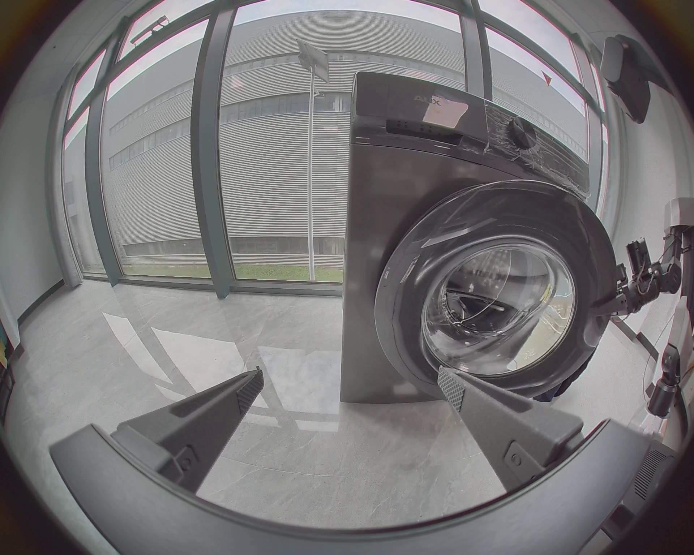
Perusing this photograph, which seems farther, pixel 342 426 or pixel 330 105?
pixel 330 105

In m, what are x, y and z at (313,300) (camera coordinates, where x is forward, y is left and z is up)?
(1.139, 0.201, -0.141)

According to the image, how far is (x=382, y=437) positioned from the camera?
46.8 centimetres

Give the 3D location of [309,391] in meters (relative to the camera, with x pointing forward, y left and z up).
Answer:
(0.611, 0.133, -0.415)

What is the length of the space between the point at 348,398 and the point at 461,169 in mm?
659

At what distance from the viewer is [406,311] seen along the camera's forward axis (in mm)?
343

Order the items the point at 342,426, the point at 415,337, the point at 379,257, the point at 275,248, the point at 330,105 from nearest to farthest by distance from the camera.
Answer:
the point at 379,257, the point at 415,337, the point at 342,426, the point at 330,105, the point at 275,248

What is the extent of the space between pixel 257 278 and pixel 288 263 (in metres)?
0.26

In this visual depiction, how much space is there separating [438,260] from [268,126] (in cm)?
107.1

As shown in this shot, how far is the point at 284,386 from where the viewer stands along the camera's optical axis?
0.62 metres

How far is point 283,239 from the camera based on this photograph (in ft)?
3.55

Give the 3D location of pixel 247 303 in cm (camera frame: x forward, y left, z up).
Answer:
(106.8, 60.3, -16.1)

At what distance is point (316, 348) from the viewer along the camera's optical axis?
0.80m

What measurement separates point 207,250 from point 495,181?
4.203ft

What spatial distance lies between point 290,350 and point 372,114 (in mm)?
842

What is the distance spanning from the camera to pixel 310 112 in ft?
2.49

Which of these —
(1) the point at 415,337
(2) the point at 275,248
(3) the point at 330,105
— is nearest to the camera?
(1) the point at 415,337

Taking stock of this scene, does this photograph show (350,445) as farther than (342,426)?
No

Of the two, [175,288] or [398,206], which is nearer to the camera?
[398,206]

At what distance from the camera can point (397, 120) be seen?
0.21m

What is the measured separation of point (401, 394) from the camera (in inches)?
20.98

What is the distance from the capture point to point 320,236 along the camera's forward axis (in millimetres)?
1070

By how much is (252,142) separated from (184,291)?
1121 millimetres
